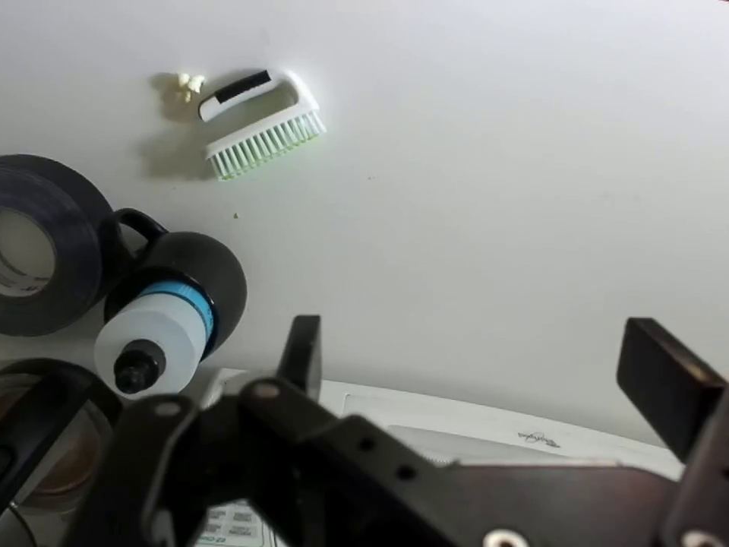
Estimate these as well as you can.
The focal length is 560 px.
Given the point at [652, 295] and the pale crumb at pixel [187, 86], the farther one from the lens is the point at [652, 295].
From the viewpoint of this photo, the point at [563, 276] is 21.1 inches away.
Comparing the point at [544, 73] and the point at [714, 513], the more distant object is the point at [544, 73].
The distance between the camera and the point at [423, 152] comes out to 19.5 inches.
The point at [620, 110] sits 19.1 inches from the camera.
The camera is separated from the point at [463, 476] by 3.4 inches.
